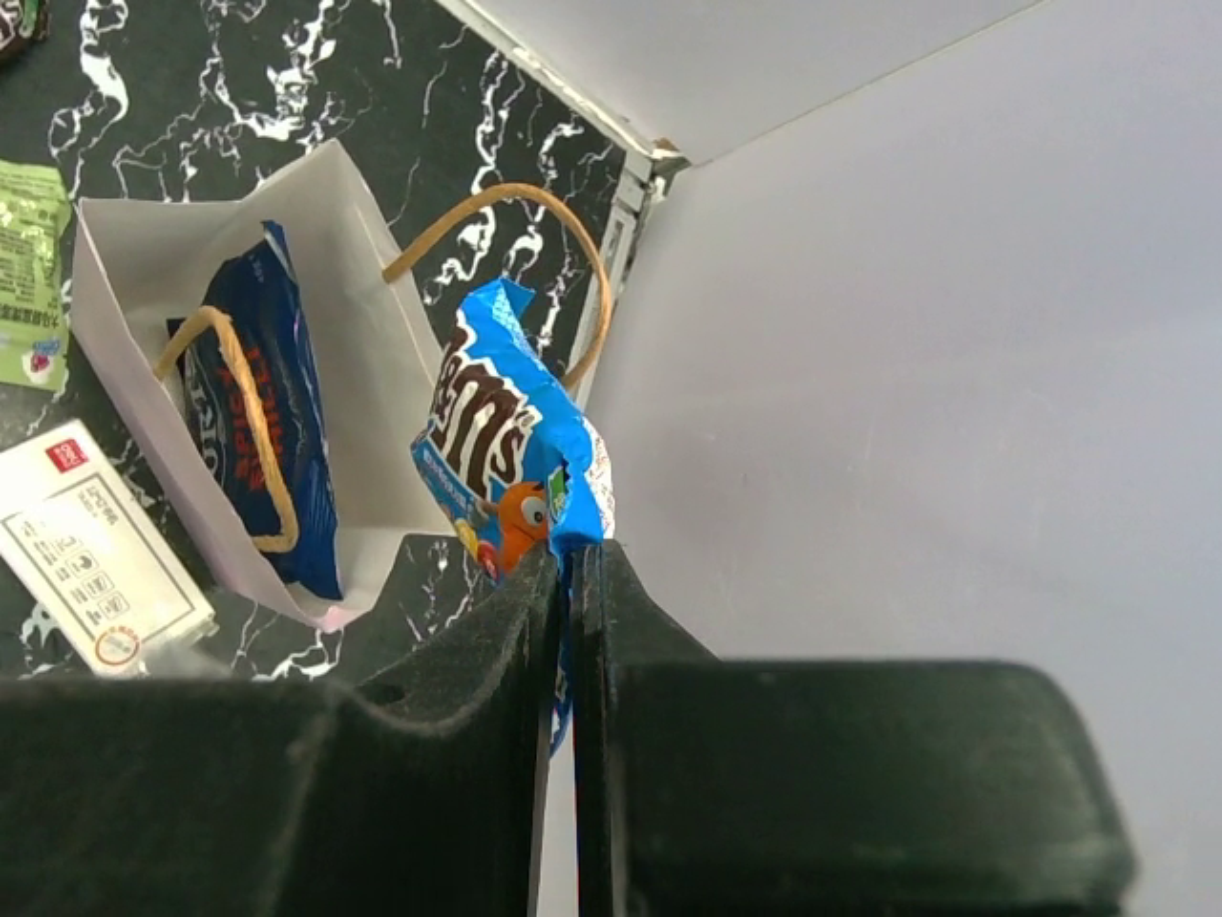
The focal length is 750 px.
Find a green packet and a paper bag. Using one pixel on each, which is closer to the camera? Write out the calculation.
Green packet: at (35, 211), depth ≈ 35.1 cm
Paper bag: at (354, 306), depth ≈ 28.1 cm
Compare the depths: 28.1 < 35.1
Closer: paper bag
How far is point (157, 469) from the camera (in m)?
0.37
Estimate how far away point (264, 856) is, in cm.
2.8
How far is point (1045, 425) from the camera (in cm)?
33.9
